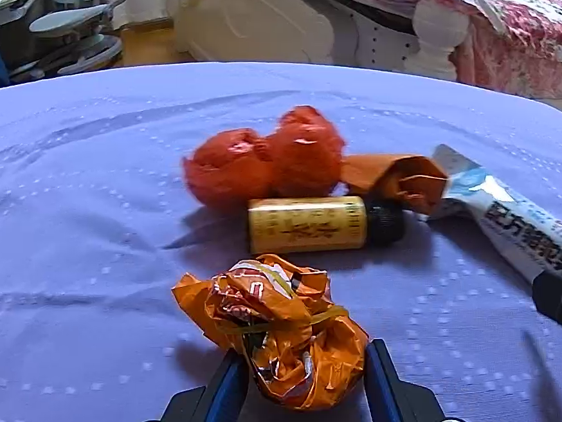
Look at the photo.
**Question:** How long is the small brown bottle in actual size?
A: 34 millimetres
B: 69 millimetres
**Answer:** B

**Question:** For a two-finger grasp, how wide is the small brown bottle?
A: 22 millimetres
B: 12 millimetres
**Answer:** A

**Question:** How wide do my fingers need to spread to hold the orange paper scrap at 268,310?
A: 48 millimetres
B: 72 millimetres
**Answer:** A

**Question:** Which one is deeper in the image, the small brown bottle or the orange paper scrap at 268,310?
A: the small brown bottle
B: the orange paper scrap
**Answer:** A

